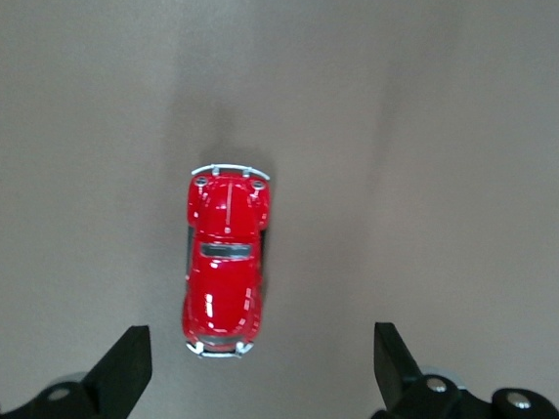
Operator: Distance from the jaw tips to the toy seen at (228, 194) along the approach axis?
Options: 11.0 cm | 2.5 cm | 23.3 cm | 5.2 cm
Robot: 5.2 cm
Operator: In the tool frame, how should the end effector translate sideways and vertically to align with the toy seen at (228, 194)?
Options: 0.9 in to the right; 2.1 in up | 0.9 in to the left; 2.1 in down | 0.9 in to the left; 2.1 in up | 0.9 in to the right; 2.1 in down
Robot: 0.9 in to the left; 2.1 in up
